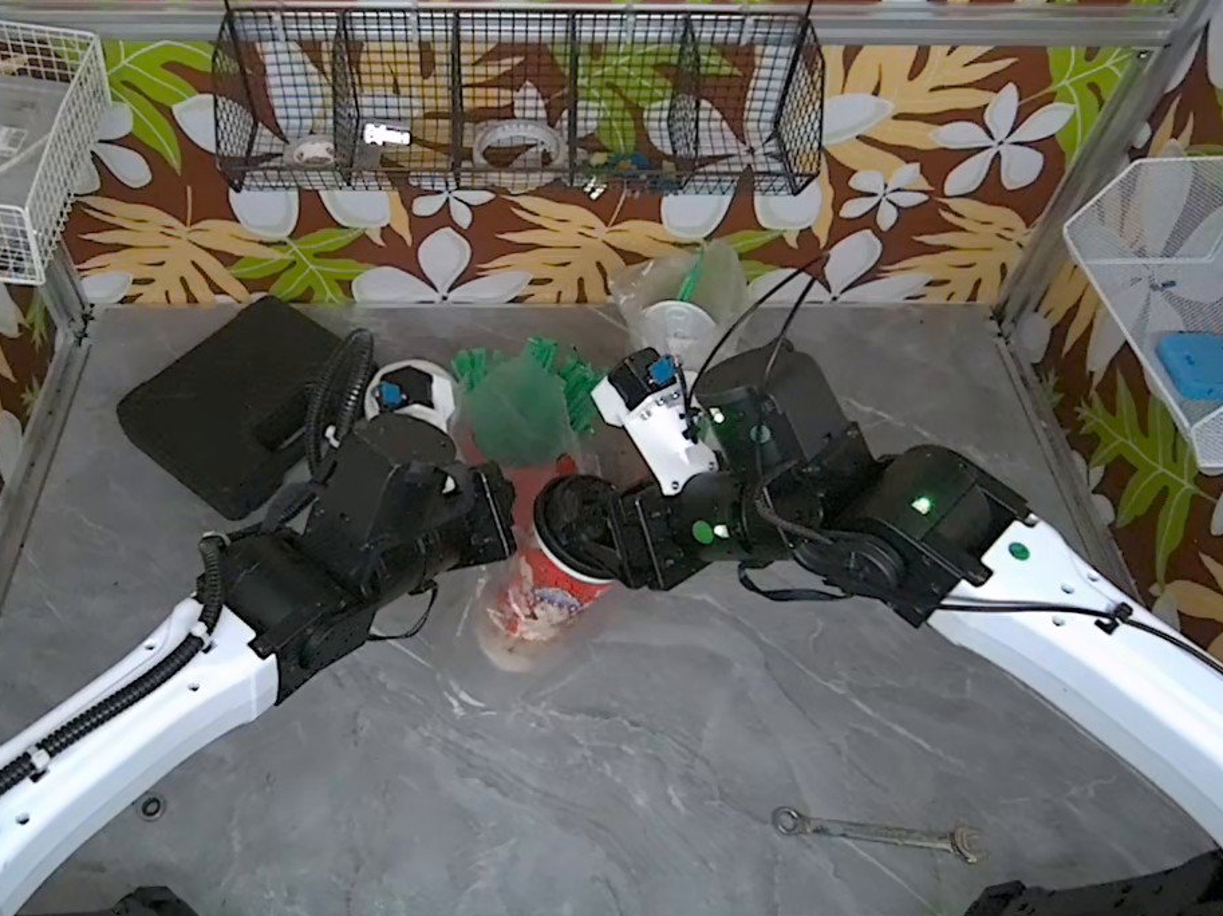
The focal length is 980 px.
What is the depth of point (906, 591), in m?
0.497
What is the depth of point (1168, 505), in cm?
98.5
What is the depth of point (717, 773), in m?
0.876
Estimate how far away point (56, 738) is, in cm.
45.9
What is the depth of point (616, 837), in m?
0.840
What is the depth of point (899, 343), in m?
1.209
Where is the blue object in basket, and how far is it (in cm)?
(1214, 367), 82.0 cm
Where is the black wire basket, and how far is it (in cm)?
(653, 81), 98.3 cm
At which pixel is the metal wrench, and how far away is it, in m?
(786, 820), 0.849 m
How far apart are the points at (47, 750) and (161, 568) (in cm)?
56.3
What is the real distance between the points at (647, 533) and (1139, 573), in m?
0.745
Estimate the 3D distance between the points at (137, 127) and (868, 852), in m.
1.009
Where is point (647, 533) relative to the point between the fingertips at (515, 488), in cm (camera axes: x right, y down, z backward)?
7.9, 1.6, 16.0
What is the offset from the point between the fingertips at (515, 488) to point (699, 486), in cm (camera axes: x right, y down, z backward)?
11.3, -1.3, 15.6
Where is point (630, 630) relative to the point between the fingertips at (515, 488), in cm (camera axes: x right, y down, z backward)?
11.7, 15.4, -18.7
